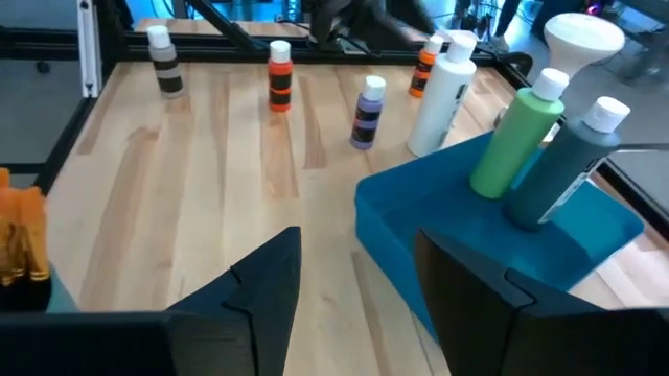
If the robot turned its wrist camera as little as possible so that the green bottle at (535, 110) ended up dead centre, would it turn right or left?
Right
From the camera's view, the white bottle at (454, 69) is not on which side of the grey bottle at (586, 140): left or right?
Right
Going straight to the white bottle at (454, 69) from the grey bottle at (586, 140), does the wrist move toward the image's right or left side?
Left
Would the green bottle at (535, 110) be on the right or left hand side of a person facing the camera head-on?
Left
